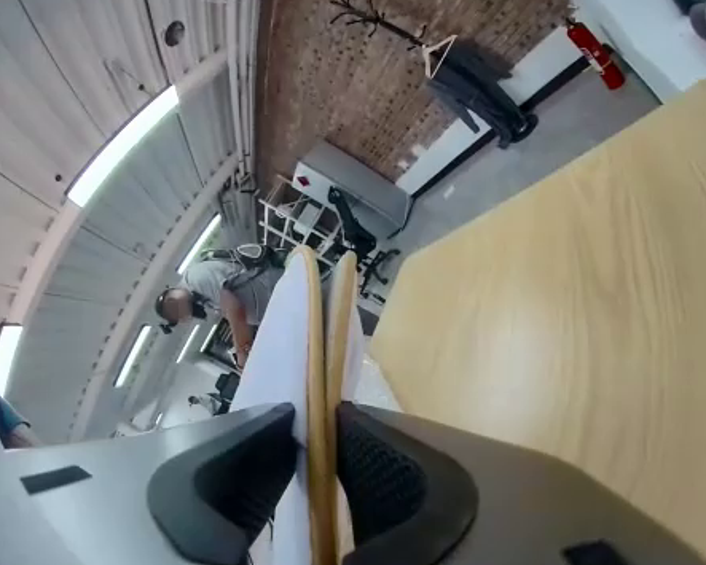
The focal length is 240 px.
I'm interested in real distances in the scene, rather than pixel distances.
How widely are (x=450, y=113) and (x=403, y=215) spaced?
4.348 ft

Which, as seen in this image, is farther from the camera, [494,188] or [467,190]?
[467,190]

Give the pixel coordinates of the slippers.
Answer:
[308,339]

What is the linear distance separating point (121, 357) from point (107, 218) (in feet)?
7.542

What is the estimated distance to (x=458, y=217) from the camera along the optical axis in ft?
6.479

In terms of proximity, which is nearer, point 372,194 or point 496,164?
point 496,164

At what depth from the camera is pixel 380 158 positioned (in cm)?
285.4

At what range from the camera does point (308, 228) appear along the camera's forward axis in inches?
153.66

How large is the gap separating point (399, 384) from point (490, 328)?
6.15 inches

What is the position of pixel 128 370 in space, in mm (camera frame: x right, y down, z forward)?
(-3449, 1389, 2654)

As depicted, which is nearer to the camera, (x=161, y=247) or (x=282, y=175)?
(x=161, y=247)

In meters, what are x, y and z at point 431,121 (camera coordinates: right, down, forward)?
(0.826, -1.610, 2.165)

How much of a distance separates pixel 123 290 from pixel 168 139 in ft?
6.931

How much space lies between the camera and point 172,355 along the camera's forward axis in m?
3.789

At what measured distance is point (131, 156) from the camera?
62.94 inches

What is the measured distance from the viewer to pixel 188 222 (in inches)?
124.06

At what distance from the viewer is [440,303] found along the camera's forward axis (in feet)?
1.193

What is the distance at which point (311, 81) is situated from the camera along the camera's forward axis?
2176 millimetres
